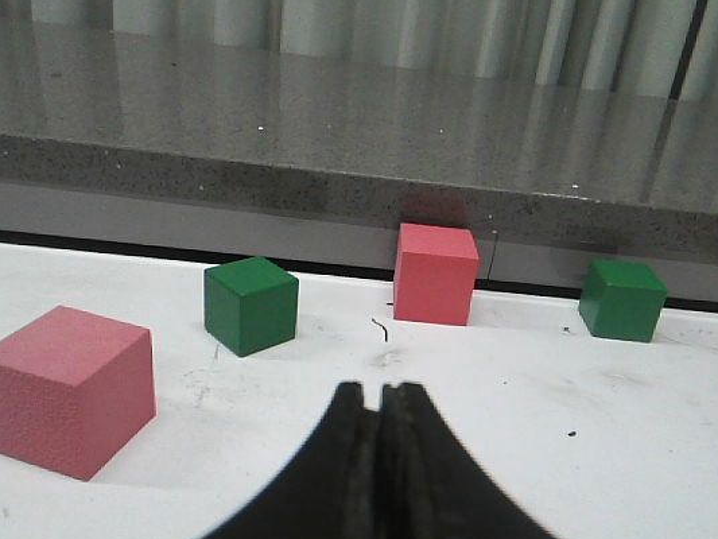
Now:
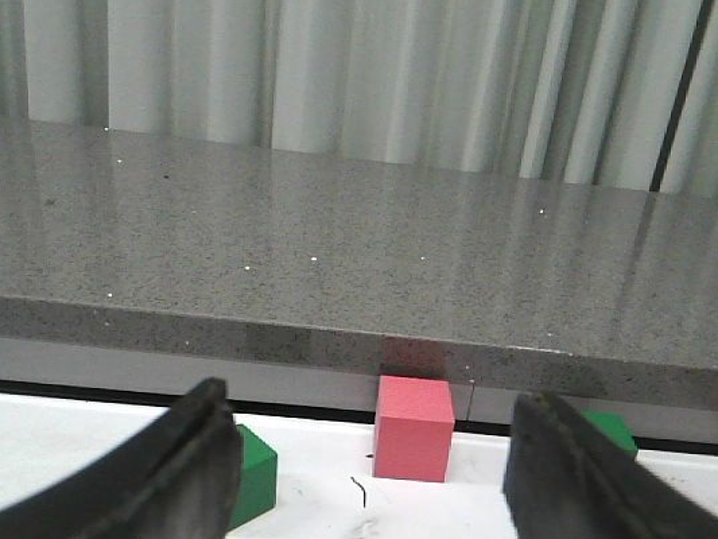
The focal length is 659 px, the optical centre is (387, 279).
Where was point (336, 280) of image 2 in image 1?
[352, 141]
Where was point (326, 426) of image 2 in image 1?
[344, 280]
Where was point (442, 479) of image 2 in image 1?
[464, 322]
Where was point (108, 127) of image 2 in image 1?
[113, 29]
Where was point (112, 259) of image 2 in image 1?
[121, 115]
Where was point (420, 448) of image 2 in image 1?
[442, 287]
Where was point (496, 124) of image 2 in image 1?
[512, 26]
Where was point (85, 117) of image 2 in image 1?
[89, 23]
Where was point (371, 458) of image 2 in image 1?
[391, 305]
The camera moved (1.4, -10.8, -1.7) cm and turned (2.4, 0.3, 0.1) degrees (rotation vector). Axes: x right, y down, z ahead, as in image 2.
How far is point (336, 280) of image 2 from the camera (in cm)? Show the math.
Same point in image 1: (352, 141)
Lens distortion: small
Corrected for the turn = (352, 141) rotated by (-2.4, -0.3, -0.1) degrees = (349, 170)
Shift in y = 170 - 280 = -110 px
Pixels from centre = 170 - 279 = -109 px
Depth = (focal length * move down - pixels from centre * move ahead) / shift = (659 * (-10.8) - (-109) * (-1.7)) / (-110) = (-7117.2 - 185.3) / (-110) = -7302.5 / (-110) = 66.4 cm
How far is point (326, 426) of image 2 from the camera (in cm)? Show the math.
Same point in image 1: (344, 280)
Lens distortion: small
Corrected for the turn = (344, 280) rotated by (-2.4, -0.3, -0.1) degrees = (341, 308)
Shift in y = 308 - 426 = -118 px
Pixels from centre = 308 - 279 = 29 px
Depth = (focal length * move down - pixels from centre * move ahead) / shift = (659 * (-10.8) - 29 * (-1.7)) / (-118) = (-7117.2 - (-49.3)) / (-118) = -7067.9 / (-118) = 59.9 cm
